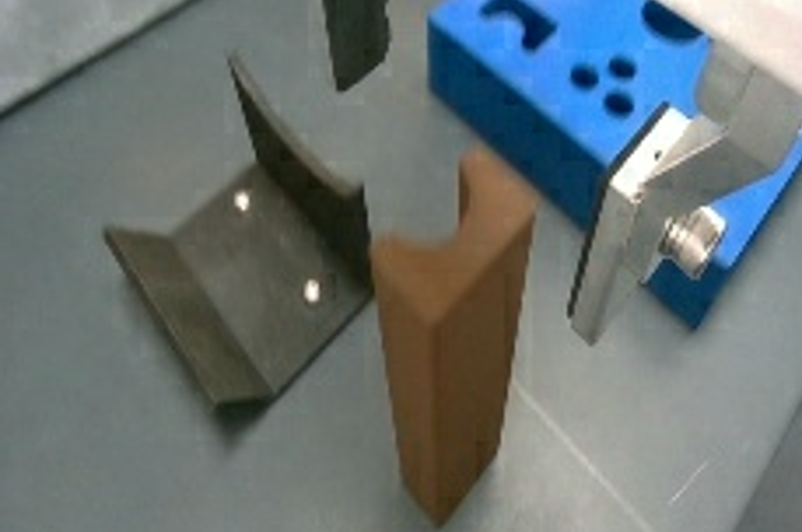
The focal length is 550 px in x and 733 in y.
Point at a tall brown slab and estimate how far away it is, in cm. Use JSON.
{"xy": [450, 313], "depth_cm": 15.7}
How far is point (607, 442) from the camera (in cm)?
29.5
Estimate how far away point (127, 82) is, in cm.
42.7
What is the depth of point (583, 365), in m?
0.315
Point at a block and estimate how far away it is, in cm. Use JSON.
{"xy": [555, 61], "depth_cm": 35.4}
